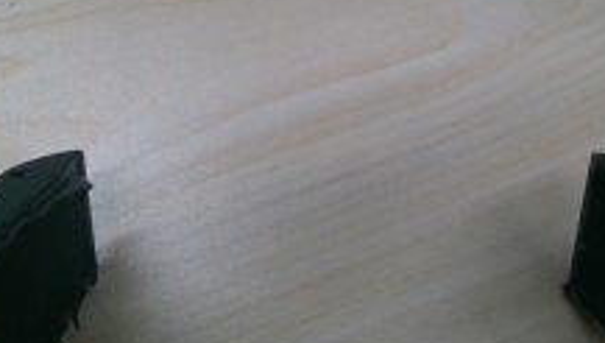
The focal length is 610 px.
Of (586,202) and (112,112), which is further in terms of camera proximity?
(112,112)

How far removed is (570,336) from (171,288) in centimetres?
6.9

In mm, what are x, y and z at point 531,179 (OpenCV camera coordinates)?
(43, 2, 116)

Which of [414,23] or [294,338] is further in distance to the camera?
[414,23]

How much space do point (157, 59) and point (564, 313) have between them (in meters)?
0.092

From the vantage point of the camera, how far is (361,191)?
11.5 cm

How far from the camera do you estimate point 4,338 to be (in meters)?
0.066

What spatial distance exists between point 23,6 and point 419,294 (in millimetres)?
104

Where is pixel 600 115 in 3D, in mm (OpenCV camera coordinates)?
(60, -11, 123)

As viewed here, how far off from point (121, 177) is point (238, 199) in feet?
0.075

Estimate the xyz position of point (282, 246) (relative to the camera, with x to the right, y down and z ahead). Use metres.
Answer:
(-0.004, 0.013, 0.109)

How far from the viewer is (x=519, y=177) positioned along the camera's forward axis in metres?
0.116

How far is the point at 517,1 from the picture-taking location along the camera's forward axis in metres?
0.135

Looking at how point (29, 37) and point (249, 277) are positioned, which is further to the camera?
point (29, 37)

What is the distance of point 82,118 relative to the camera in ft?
0.392

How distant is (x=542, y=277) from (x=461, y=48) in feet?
0.165

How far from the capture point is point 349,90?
0.407ft

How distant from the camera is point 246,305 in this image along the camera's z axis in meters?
0.105

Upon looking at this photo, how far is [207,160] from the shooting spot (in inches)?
4.58

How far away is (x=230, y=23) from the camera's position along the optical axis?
0.131m

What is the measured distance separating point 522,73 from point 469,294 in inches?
1.94
